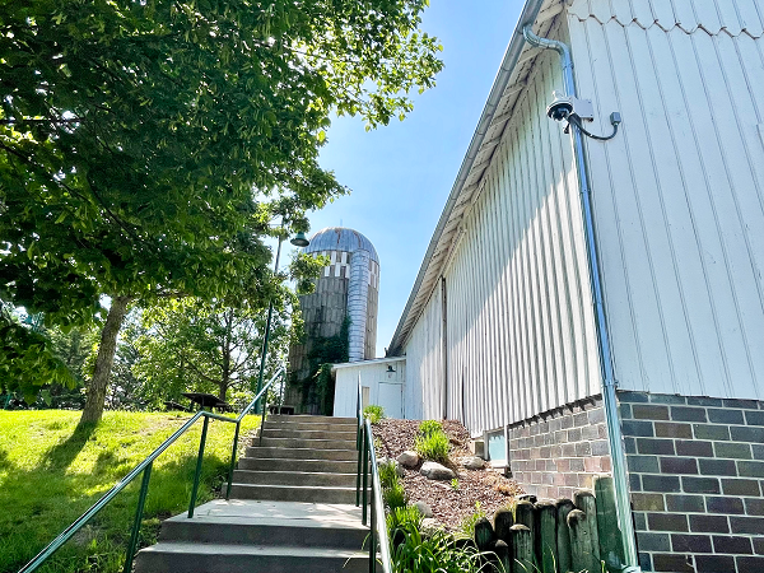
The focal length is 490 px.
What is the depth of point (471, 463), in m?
6.348
